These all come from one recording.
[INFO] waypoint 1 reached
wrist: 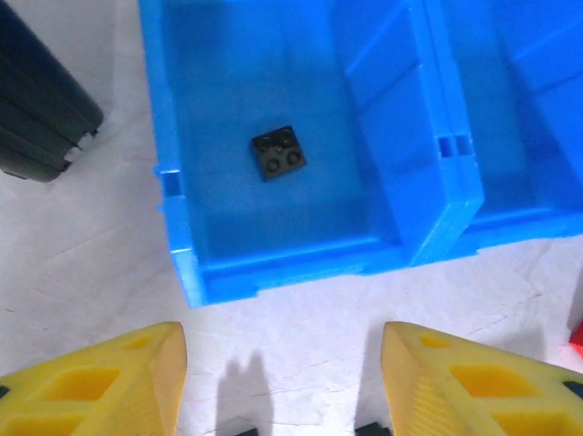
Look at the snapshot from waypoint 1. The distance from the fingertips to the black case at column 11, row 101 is 163 mm.
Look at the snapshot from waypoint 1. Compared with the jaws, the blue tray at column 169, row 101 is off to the left.
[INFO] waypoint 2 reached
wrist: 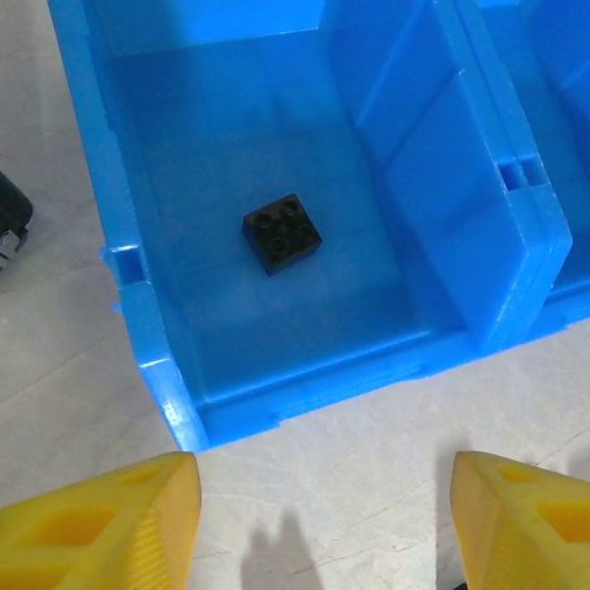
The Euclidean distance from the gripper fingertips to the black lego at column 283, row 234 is 179 mm.
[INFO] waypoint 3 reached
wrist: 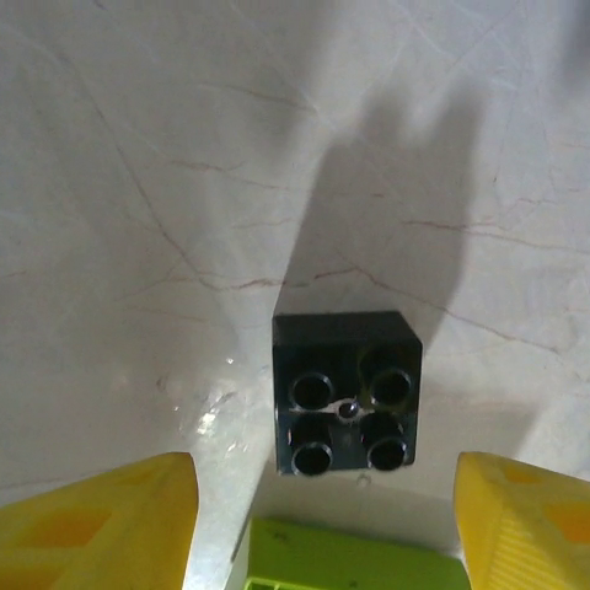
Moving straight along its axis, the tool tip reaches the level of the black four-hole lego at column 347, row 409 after 16 mm.
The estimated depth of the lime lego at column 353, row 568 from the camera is 124 mm.
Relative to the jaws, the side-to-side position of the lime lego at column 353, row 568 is 8 mm right.
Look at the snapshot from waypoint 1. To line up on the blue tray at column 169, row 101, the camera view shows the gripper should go up.
